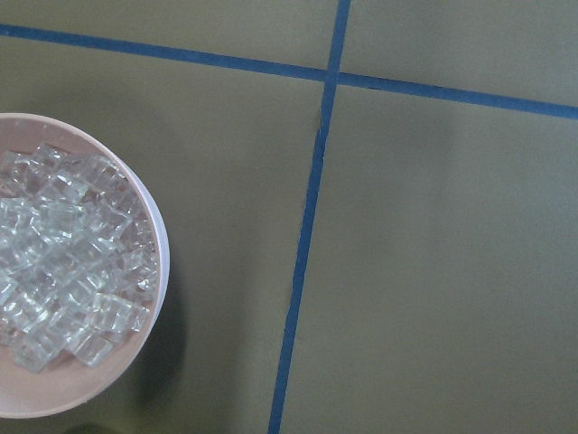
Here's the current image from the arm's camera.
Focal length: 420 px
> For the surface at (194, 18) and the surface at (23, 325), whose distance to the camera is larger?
The surface at (194, 18).
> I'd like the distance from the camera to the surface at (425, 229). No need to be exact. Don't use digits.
Three hundred fifty-five millimetres.
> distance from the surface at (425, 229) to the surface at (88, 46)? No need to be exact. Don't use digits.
Three hundred thirty-three millimetres.
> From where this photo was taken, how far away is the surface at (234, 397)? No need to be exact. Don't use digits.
Three hundred sixty-six millimetres.
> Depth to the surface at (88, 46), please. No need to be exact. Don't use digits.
Three hundred sixty-six millimetres.
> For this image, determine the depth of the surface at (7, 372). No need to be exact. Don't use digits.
Three hundred fifteen millimetres.
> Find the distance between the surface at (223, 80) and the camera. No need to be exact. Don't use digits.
Three hundred sixty-one millimetres.
